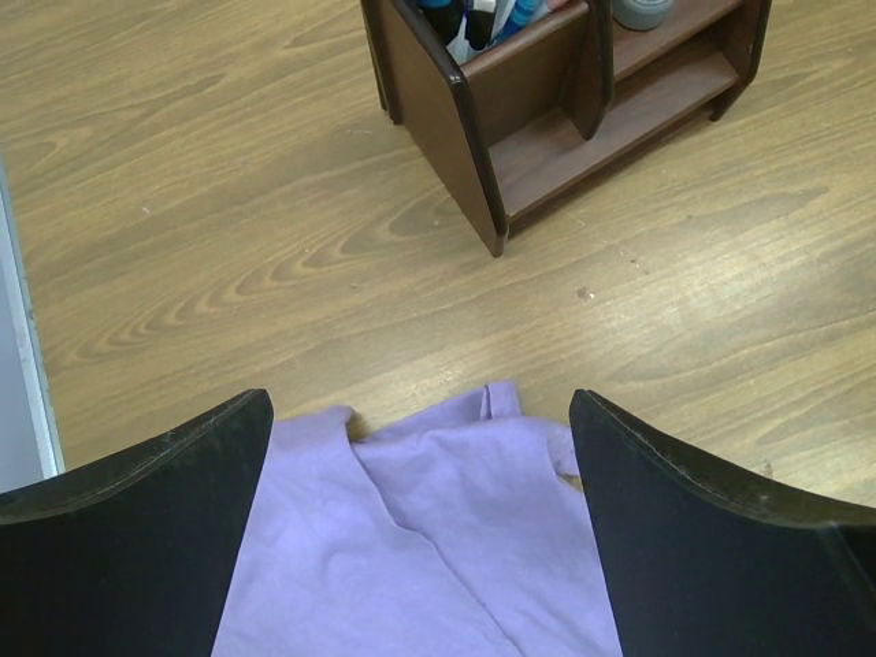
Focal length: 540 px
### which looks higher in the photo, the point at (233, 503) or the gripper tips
the gripper tips

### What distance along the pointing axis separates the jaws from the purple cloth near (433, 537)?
roughly 29 millimetres

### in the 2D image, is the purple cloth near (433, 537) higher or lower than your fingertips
lower

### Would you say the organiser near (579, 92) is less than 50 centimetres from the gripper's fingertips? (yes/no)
yes

